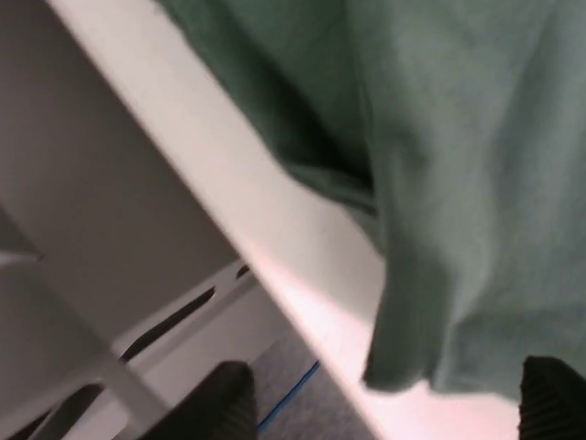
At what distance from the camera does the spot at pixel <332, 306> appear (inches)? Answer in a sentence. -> It's 6.5 inches away.
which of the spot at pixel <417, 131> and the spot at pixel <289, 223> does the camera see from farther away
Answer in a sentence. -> The spot at pixel <289, 223> lies farther out.
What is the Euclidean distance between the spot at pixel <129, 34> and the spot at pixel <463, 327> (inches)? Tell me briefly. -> Roughly 4.1 inches.
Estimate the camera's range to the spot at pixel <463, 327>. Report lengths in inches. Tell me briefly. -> Roughly 6.1 inches.
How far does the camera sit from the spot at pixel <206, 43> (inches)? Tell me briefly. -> Around 5.7 inches.
